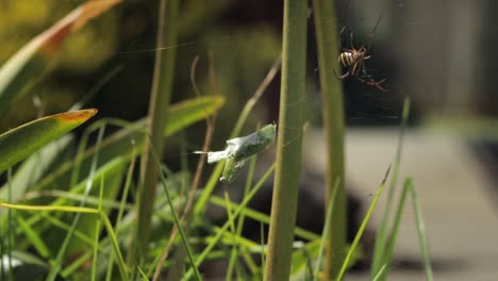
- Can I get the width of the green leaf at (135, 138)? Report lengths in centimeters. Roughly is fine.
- 2 cm
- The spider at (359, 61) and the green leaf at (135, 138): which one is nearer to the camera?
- the spider
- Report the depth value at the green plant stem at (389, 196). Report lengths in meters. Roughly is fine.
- 0.74 m
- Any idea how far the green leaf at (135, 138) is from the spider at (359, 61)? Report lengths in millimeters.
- 331 mm
